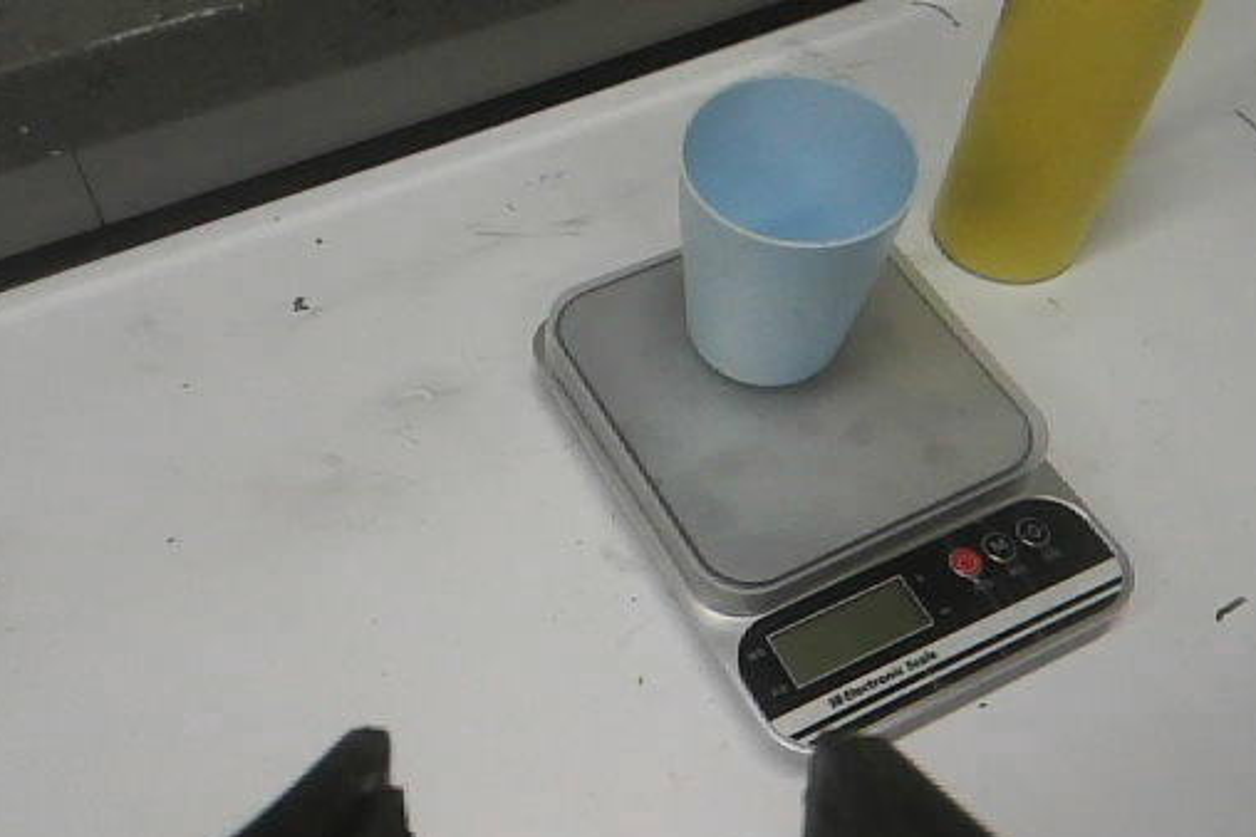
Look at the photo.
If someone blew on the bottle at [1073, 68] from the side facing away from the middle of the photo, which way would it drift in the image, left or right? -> left
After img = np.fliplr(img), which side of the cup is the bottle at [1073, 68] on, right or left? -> left
